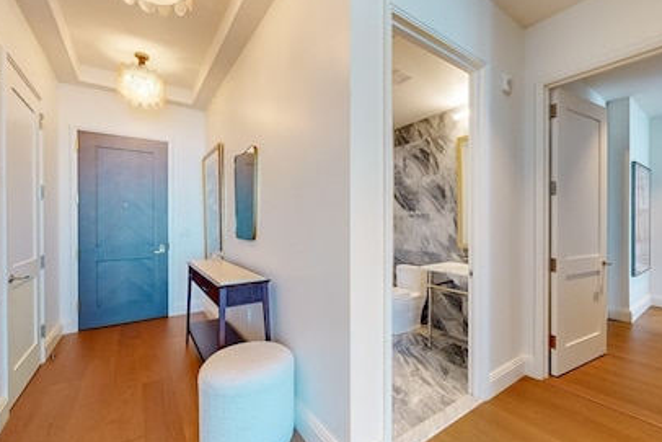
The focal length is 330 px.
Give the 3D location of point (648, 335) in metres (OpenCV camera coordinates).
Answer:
(3.26, 1.17, 2.98)

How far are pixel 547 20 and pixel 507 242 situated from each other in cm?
162

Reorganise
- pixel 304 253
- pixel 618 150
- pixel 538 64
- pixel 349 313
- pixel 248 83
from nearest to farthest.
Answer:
pixel 349 313 < pixel 304 253 < pixel 538 64 < pixel 248 83 < pixel 618 150

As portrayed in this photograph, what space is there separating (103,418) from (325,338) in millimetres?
1513

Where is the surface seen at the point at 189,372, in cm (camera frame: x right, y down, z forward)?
(-105, 119, 273)

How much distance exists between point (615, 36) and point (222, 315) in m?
3.05

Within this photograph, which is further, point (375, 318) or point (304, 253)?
point (304, 253)

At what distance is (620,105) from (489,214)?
9.73 ft

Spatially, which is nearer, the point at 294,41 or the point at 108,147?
the point at 294,41

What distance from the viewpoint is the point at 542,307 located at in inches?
87.9

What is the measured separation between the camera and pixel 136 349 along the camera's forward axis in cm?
326

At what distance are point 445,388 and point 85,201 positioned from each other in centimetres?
400

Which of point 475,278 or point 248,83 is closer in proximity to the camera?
point 475,278

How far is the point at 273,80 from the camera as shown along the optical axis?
227 cm

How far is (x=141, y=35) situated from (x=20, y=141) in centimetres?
128

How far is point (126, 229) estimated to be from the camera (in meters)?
4.05

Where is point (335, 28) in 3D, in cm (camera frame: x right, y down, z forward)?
(4, -90, 156)

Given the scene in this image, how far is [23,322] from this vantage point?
2.56 meters

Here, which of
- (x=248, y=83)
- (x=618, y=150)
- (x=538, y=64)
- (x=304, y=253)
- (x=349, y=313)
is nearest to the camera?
(x=349, y=313)

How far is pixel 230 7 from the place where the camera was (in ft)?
8.23

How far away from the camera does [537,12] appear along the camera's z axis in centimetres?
216

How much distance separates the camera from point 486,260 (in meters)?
2.04

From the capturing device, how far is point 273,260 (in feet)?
7.62
